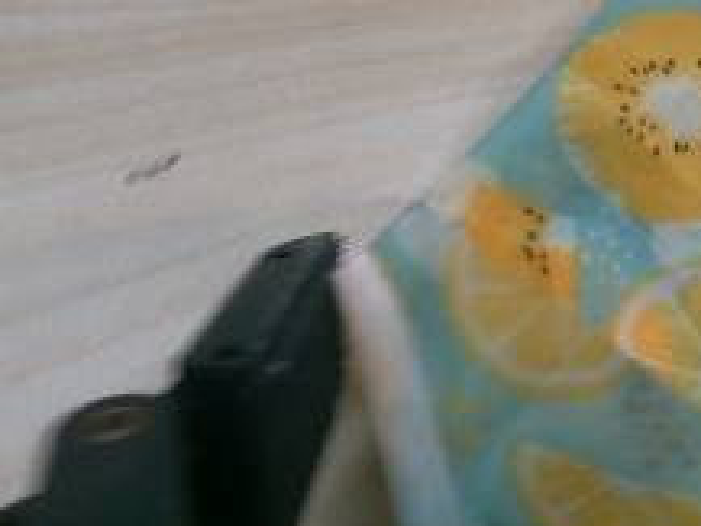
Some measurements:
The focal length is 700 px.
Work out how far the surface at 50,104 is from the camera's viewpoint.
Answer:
Somewhere near 13.1 cm.
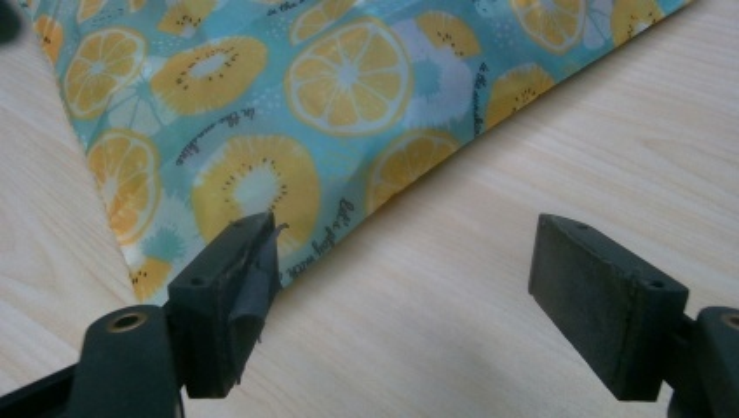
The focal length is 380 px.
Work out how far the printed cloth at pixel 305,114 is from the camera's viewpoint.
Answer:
Somewhere near 12.8 cm.
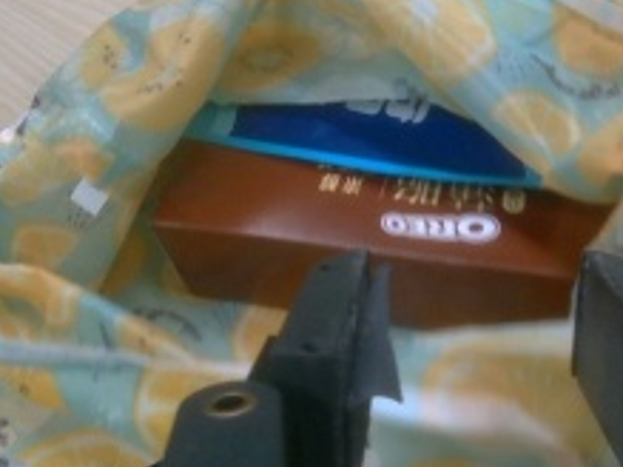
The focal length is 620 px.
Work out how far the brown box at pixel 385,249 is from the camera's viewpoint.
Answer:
Somewhere near 21.1 cm.
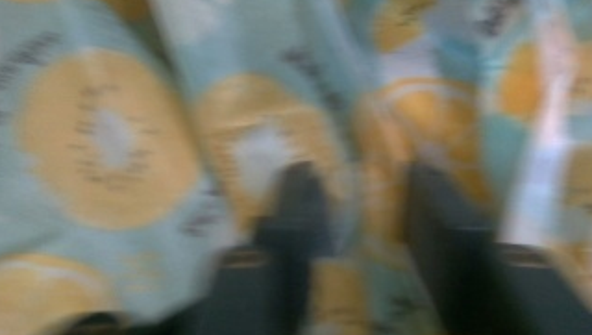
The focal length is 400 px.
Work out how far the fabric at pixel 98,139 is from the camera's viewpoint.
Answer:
Somewhere near 12.3 cm.
